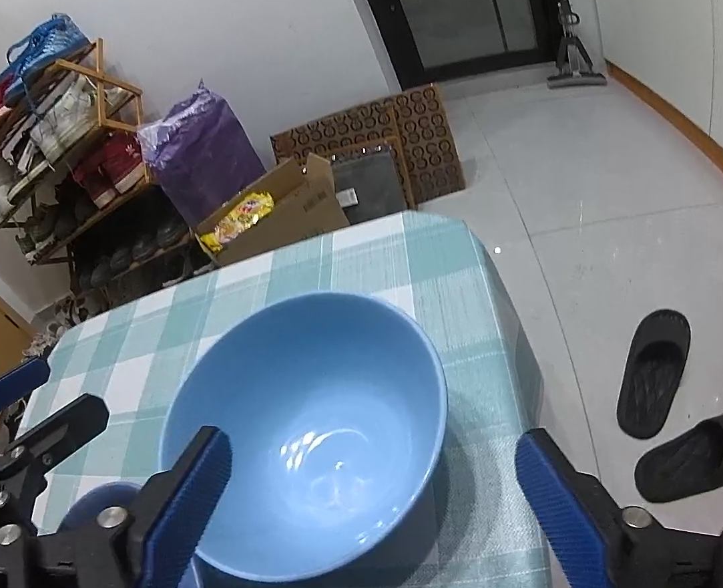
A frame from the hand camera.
Query: Can you estimate how far the surface at (296, 384) is from the light blue bowl seen at (314, 445), in inches? Answer in JSON.
Result: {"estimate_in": 1.8}
Query: Please report the distance between the lens and the light blue bowl seen at (314, 445). Use inches. Answer in JSON.
Result: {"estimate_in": 10.7}
Query: Measure the surface at (363, 278) to the surface at (444, 157), straight line. Use inches. Answer in JSON.
Result: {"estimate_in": 32.1}
